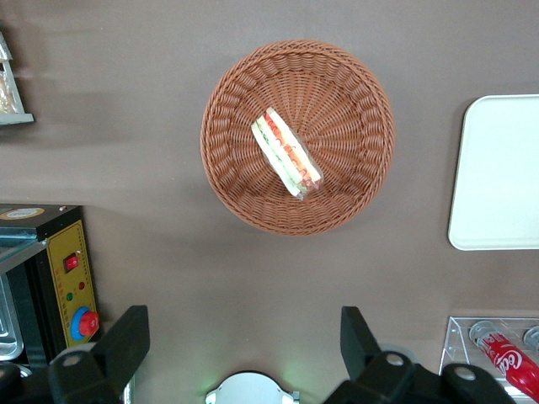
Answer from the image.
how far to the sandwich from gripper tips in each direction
Head 1.4 inches right, 3.0 inches up and 12.3 inches forward.
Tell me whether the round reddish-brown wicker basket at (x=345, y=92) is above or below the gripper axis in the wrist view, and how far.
The round reddish-brown wicker basket is 6.7 inches up.
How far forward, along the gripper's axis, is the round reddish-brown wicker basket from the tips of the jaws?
Estimated 14.9 inches.
